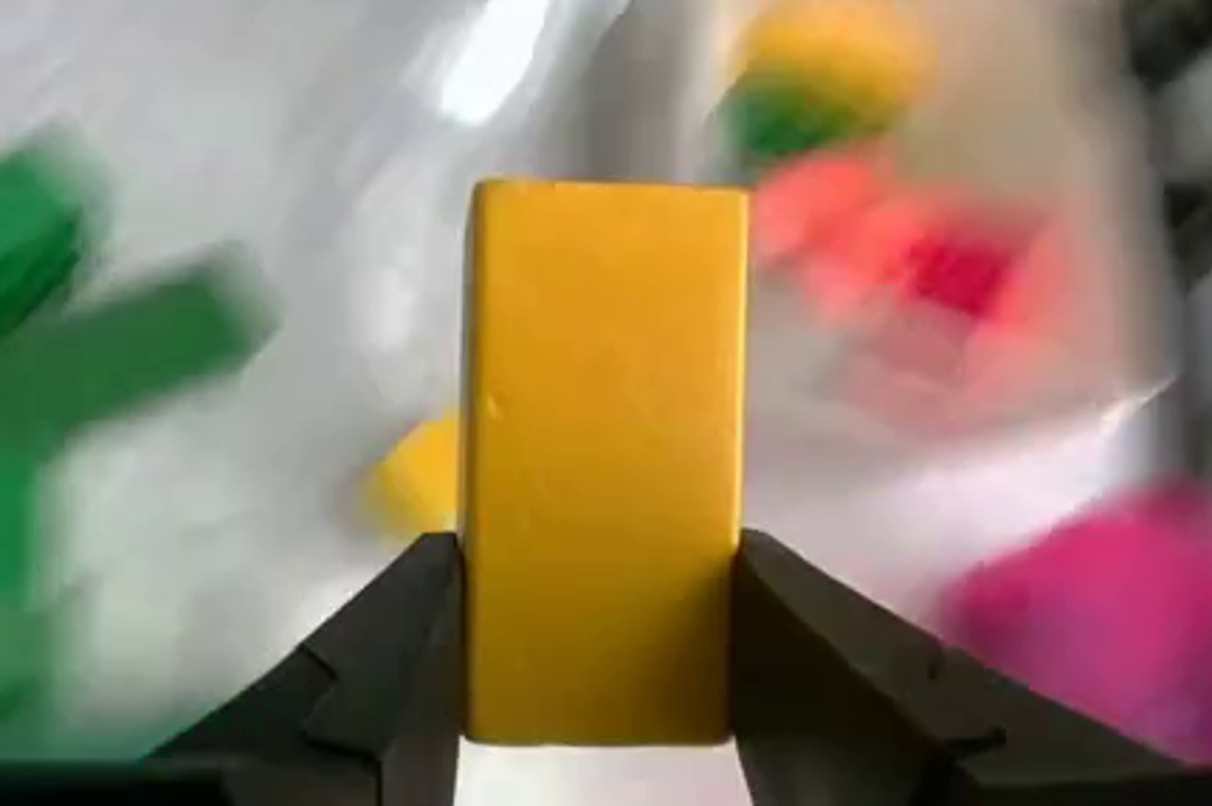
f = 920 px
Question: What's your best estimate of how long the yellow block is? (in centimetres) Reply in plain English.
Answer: Roughly 6.1 centimetres at its longest.

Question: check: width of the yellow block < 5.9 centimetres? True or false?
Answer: True.

